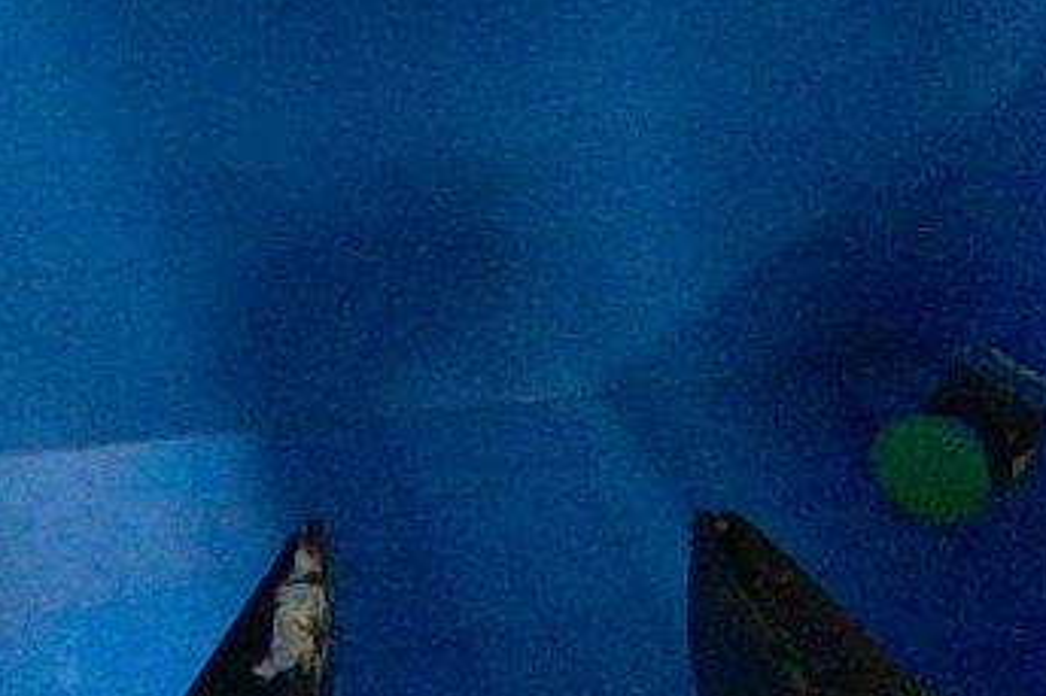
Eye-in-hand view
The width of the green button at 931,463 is 3.6 cm.
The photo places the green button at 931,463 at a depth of 40.2 cm.
